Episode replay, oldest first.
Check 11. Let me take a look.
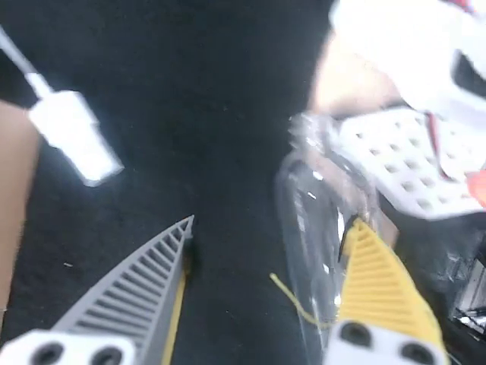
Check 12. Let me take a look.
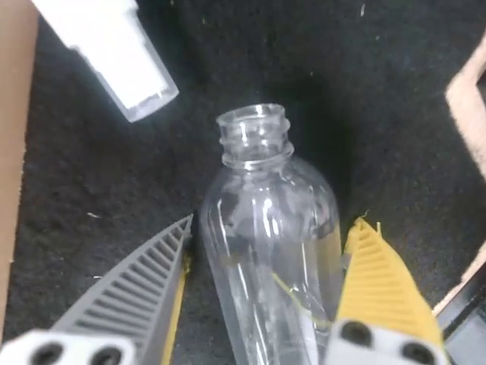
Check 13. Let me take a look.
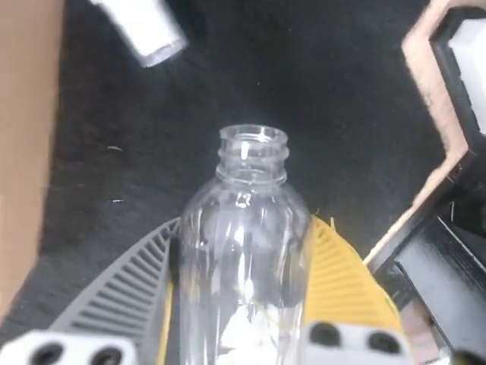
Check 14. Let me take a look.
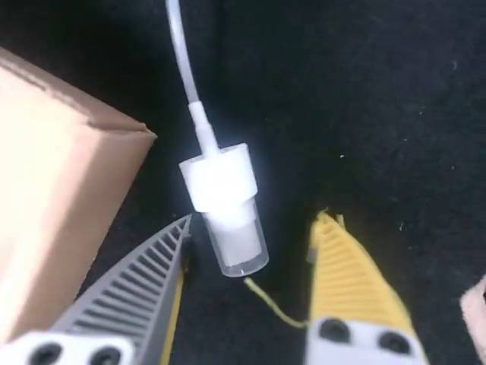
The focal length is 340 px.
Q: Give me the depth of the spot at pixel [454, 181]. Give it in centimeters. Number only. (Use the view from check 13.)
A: 17.9
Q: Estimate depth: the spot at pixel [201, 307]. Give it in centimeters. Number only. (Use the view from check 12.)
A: 15.1
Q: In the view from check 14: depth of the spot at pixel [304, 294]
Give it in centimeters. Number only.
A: 13.8
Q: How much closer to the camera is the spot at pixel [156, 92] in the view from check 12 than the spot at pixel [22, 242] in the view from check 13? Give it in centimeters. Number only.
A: 6.0
